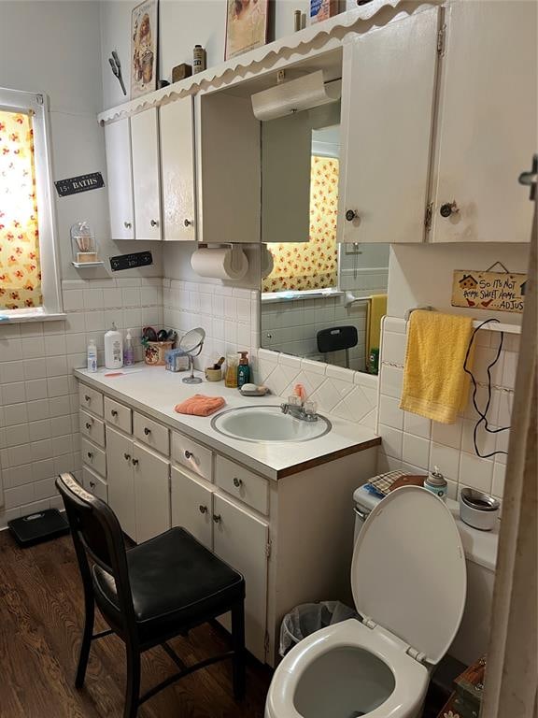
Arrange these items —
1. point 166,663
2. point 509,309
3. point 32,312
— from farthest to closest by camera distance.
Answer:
point 32,312 > point 166,663 > point 509,309

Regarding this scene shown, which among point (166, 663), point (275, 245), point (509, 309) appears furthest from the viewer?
point (275, 245)

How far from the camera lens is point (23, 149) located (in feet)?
8.98

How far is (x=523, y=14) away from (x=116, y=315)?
2482 millimetres

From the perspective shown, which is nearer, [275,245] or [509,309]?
[509,309]

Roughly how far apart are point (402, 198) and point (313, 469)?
92cm

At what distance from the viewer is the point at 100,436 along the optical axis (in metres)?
2.81

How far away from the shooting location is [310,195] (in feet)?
7.41

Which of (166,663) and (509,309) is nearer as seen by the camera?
(509,309)

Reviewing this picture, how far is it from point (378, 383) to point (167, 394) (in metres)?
1.05

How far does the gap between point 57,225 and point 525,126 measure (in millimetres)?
2393

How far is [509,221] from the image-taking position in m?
1.28

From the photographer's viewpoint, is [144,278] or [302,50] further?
[144,278]

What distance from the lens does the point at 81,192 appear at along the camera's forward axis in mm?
2902

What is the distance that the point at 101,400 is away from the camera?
2.76 meters

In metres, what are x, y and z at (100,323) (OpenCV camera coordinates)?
(-0.98, -0.21, 3.07)

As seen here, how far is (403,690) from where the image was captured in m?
1.39

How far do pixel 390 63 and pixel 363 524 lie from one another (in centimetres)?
137

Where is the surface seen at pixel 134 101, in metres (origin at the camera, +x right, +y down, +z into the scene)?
(-0.66, -1.27, 2.60)

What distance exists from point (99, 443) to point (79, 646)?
1.03 metres

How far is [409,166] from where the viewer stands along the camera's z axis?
4.82ft

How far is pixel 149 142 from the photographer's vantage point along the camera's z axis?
2564mm

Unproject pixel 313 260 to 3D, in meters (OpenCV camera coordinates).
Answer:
(0.19, -0.43, 2.28)
